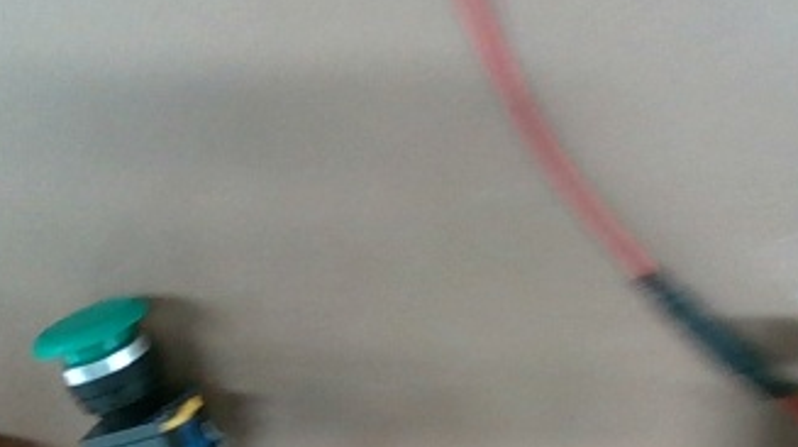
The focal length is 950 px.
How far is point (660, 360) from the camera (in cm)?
31.4
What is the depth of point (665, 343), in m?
0.312
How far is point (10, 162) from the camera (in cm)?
32.0
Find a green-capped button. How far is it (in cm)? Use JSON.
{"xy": [93, 333], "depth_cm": 30.8}
